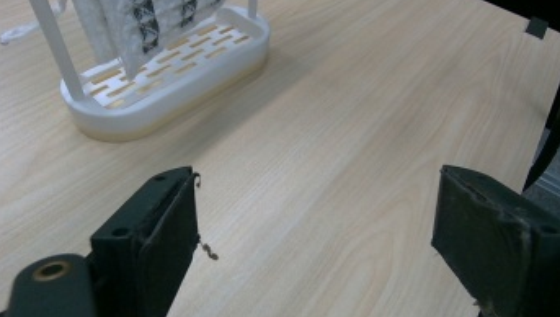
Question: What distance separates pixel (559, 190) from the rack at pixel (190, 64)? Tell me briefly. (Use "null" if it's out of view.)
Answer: About 1165 mm apart.

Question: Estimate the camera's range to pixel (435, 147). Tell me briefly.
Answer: Close to 266 mm.

